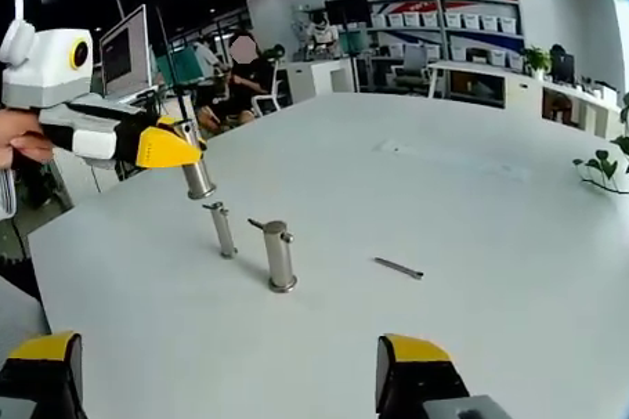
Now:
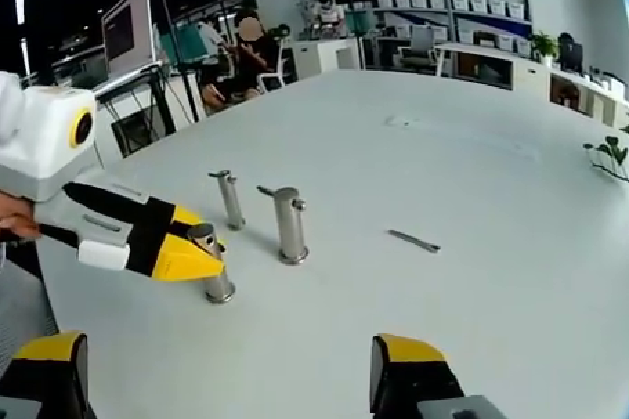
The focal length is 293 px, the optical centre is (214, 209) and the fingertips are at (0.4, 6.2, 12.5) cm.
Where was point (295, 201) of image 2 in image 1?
[283, 234]
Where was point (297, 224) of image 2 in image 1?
[286, 255]
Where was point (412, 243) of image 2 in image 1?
[397, 271]
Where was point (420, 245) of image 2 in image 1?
[405, 272]
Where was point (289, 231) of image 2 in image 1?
[278, 261]
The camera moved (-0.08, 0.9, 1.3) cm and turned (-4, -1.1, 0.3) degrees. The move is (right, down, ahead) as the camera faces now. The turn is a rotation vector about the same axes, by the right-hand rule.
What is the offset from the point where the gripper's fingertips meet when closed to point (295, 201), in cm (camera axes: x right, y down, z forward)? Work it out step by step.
Same point in image 1: (283, 234)
Lens distortion: too large to triangulate
Estimated depth ≈ 21.4 cm
Right of the camera = (x - centre x) × depth / focal length = (295 - 214) × 21.4 / 293 = 5.9 cm
Down from the camera = (y - centre y) × depth / focal length = (201 - 209) × 21.4 / 293 = -0.6 cm
Offset = (right, down, depth) - fingertips = (5.9, -0.6, 21.4) - (0.4, 6.2, 12.5) = (5.5, -6.8, 8.9) cm
Would closing now pinch that exact spot? no
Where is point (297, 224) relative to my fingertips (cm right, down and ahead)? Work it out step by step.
Same point in image 1: (286, 255)
Lens distortion: small
Without the rotation = (286, 255) rotated by (4, 1.1, -0.3) degrees = (292, 234)
Shift in y = 234 - 224 = 10 px
Pixels from centre = 234 - 209 = 25 px
Depth = (focal length × move down - pixels from centre × move ahead) / shift = (293 × 0.9 - 25 × 1.3) / 10 = (263.7 - 32.5) / 10 = 231.2 / 10 = 23.1 cm
Right of the camera ≈ 6.8 cm
Down from the camera ≈ 1.3 cm
Offset = (right, down, depth) - fingertips = (6.8, 1.3, 23.1) - (0.4, 6.2, 12.5) = (6.4, -4.9, 10.6) cm
Would closing now pinch that exact spot? no
